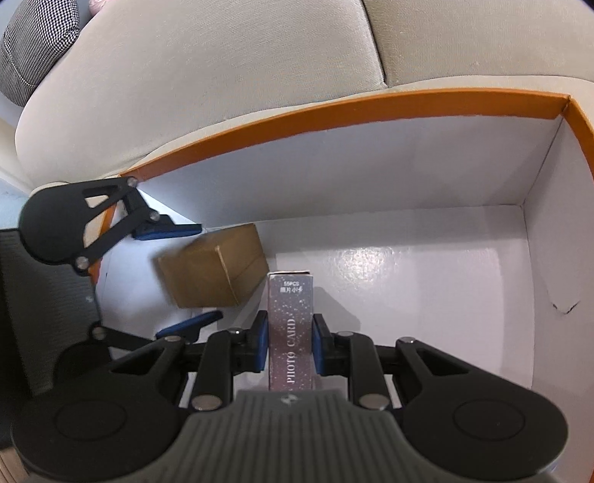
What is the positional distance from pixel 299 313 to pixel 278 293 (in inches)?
0.52

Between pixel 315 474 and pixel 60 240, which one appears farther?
pixel 60 240

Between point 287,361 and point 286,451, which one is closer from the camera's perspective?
point 286,451

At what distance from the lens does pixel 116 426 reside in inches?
1.60

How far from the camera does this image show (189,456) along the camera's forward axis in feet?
0.121

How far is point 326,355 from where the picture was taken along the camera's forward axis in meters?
0.092

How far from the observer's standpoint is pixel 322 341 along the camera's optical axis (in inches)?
3.96

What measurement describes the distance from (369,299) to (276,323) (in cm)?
11.0

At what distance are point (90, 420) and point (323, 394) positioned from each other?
0.180 feet

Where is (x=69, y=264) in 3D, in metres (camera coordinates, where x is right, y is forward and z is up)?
(-0.131, 0.125, -0.011)

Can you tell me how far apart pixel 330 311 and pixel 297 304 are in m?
0.103

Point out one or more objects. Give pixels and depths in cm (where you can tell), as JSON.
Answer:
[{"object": "orange-rimmed box", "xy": [334, 110]}, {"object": "large open box", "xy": [410, 178]}, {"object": "photo card box", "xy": [291, 331], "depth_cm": 12.6}]

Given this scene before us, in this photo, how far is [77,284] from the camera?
0.413ft

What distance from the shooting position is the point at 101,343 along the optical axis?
12.9 centimetres

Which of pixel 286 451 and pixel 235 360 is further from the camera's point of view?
pixel 235 360

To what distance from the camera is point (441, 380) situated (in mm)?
58

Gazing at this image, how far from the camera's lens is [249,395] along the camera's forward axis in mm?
59

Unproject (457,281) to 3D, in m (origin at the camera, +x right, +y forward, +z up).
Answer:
(0.125, 0.194, -0.030)
